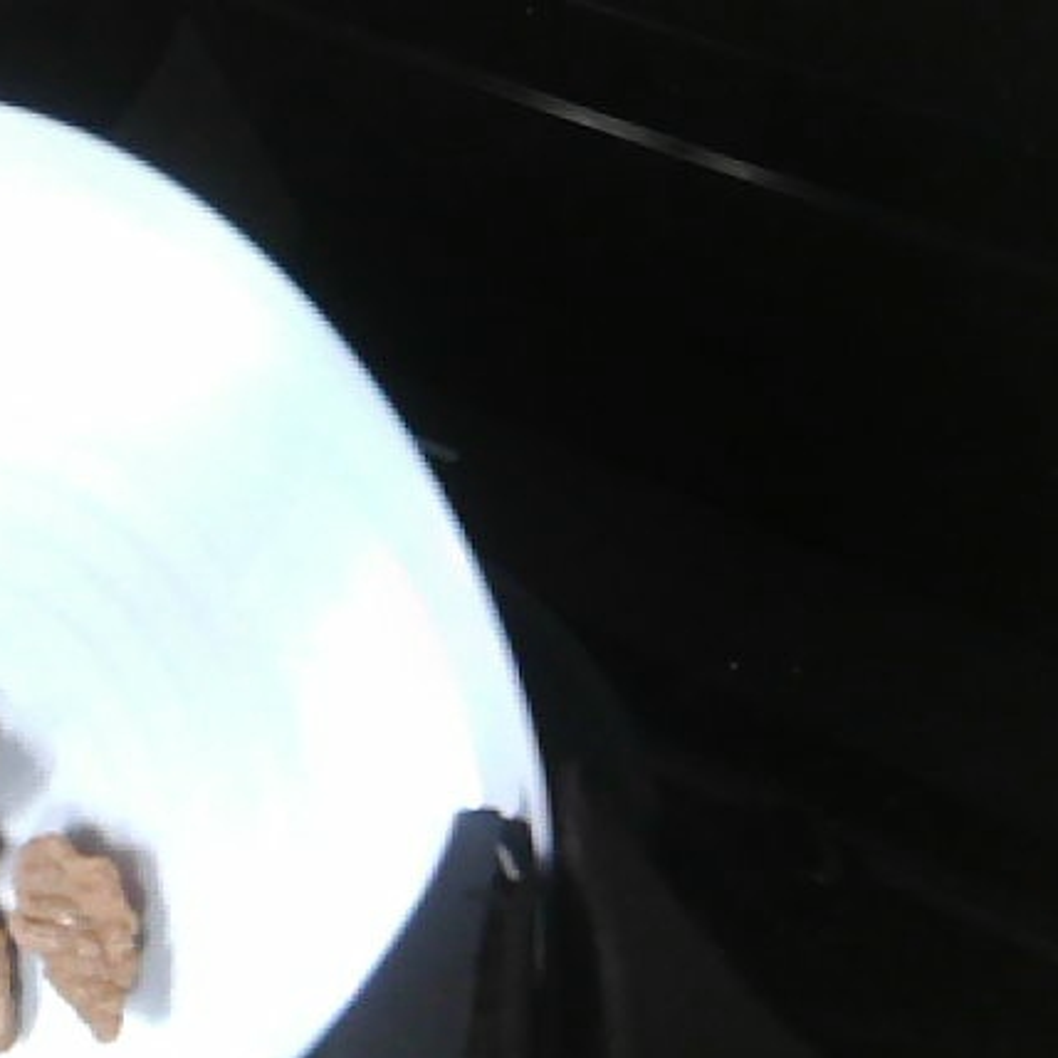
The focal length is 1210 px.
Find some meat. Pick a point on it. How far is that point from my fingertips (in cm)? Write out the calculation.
Where the fingertips would meet: pixel (550, 898), depth ≈ 11.7 cm
Meat: pixel (72, 915), depth ≈ 15.1 cm
Forward = object depth − fingertip depth = 15.1 − 11.7 = 3.4 cm
Right of the fingertips ≈ -5.8 cm
Down from the fingertips ≈ 1.1 cm
Distance = √(forward² + right² + down²) = √(3.4² + (-5.8)² + 1.1²) = 6.8 cm
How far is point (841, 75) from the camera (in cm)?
22.4
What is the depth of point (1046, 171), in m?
0.21
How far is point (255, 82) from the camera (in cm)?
24.1
